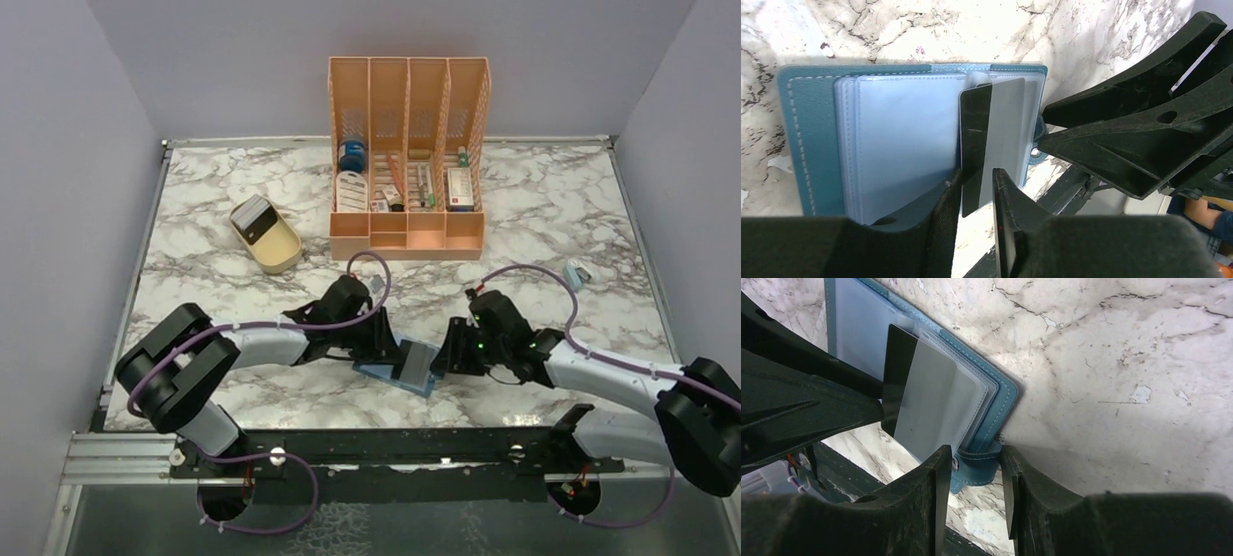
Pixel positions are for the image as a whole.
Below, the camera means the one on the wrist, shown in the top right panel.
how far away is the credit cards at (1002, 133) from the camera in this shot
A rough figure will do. 7 inches.
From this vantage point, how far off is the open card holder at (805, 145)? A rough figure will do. 4 inches.
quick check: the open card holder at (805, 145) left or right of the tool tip Left.
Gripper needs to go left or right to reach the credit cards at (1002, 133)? Right.
